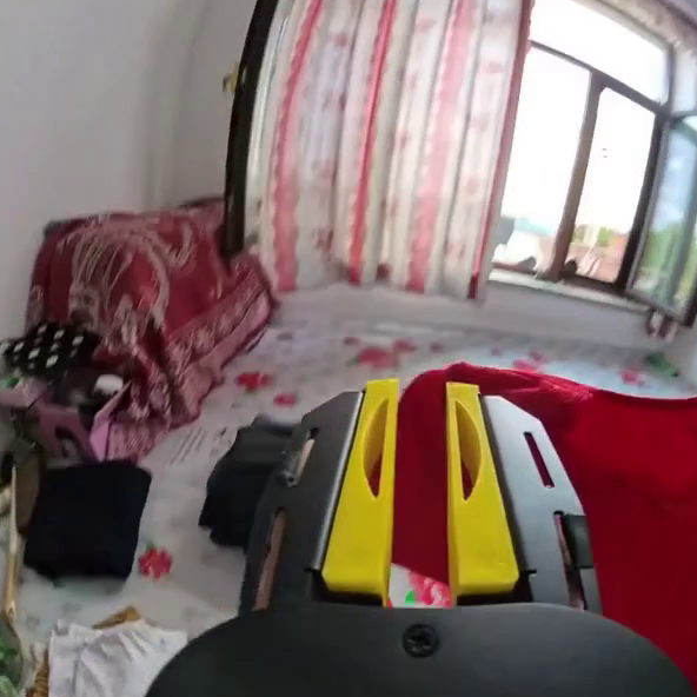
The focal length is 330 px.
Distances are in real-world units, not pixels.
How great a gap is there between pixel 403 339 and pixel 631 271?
201.9 cm

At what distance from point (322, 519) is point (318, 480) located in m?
0.01

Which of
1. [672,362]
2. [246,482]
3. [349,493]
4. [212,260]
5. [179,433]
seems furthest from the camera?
[672,362]

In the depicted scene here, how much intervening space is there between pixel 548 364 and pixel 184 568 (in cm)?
214.1

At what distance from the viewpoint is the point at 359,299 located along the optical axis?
2.26 m

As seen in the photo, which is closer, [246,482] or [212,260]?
[246,482]

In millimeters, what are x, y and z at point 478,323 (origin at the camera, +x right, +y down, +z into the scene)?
(913, -196, 2224)

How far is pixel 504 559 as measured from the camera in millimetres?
55

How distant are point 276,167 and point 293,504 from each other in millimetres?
2167

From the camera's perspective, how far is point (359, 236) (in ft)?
6.88

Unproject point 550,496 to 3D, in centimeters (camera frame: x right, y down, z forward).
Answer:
(4.9, 3.7, 6.6)

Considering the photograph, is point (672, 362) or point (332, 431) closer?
point (332, 431)

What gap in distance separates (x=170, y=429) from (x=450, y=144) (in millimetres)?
2120

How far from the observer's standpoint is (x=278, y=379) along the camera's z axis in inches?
65.08

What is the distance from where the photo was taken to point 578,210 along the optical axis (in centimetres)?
196.0

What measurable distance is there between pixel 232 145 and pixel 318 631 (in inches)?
70.04

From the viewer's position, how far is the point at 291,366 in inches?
69.25

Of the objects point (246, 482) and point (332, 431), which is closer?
point (332, 431)

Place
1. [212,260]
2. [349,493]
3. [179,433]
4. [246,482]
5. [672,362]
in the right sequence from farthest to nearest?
[672,362] > [212,260] > [179,433] > [246,482] > [349,493]

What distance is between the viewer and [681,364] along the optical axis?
5.520 ft

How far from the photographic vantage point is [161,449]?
1221 mm

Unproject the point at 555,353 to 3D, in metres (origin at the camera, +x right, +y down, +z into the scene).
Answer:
(1.402, 0.010, 1.967)

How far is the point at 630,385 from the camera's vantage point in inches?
64.36
